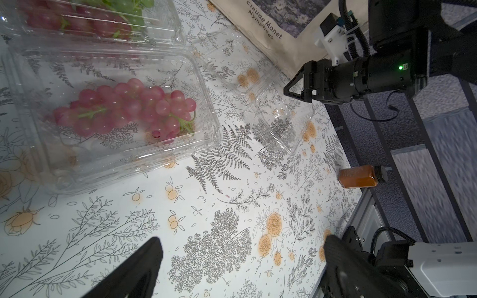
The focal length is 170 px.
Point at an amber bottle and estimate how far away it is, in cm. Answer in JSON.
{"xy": [365, 176], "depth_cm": 44.1}
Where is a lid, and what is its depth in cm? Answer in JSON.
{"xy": [232, 59], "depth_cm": 36.5}
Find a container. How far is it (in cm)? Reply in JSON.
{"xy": [77, 164], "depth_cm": 18.5}
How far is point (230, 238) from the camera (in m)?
0.27
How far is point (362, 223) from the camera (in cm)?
51.9
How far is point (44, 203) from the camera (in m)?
0.17
